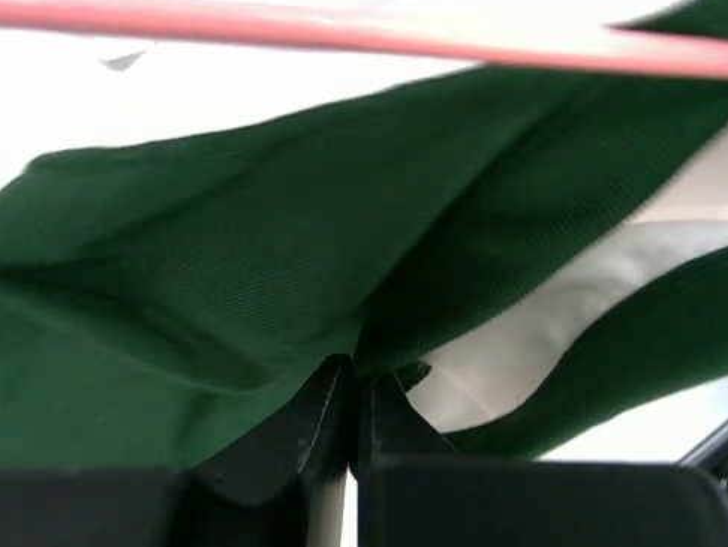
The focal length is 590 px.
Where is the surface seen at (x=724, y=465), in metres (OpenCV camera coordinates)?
(0.266, 0.141, 0.416)

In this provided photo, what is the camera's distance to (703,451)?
0.42 metres

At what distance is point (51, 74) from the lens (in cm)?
24.4

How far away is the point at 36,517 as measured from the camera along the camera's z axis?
31mm

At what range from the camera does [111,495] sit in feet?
0.12

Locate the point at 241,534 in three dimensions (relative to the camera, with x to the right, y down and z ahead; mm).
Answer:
(-12, 25, 54)

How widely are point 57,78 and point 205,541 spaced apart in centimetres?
25.0

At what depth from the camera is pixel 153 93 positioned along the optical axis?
10.17 inches

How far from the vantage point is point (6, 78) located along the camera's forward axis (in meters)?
0.24

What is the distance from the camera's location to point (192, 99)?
0.866 ft

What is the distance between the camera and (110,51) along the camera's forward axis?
0.828ft

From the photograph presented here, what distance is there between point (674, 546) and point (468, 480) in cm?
1.1

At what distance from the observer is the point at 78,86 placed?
0.25 meters

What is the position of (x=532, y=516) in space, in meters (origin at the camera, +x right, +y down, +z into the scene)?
(0.009, 0.013, 0.031)
